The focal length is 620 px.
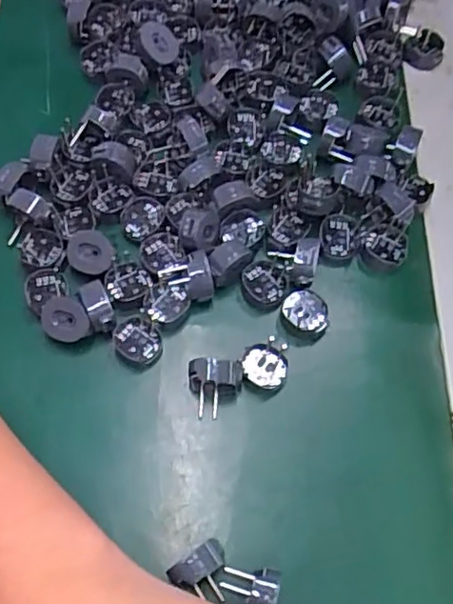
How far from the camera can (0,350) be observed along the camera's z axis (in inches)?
14.31

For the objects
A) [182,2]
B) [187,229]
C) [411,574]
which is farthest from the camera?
[182,2]

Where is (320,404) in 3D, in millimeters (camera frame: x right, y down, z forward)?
(53, 58, 351)

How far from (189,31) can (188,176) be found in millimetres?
125

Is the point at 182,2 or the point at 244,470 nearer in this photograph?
the point at 244,470

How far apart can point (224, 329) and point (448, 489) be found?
15.4 cm

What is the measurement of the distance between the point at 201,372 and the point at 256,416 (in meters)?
0.042

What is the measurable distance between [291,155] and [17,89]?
0.198 meters

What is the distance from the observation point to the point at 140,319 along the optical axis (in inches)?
14.27

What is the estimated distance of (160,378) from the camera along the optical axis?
1.172ft

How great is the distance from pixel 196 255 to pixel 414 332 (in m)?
0.139

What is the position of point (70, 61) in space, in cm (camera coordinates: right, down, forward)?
(-11.0, -16.9, 45.0)

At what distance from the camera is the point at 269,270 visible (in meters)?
0.378

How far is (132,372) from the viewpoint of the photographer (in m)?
0.360

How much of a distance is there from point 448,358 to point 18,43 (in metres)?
0.380

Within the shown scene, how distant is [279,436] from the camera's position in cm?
34.4

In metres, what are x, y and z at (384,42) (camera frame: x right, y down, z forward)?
(0.110, -0.181, 0.452)

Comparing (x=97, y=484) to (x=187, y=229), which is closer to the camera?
(x=97, y=484)

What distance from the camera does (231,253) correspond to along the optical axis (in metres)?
0.366

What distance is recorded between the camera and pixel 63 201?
1.303ft

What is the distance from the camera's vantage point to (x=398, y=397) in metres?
0.355

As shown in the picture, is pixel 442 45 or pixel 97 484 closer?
pixel 97 484

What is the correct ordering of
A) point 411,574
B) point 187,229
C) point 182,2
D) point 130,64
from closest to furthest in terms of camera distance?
point 411,574
point 187,229
point 130,64
point 182,2
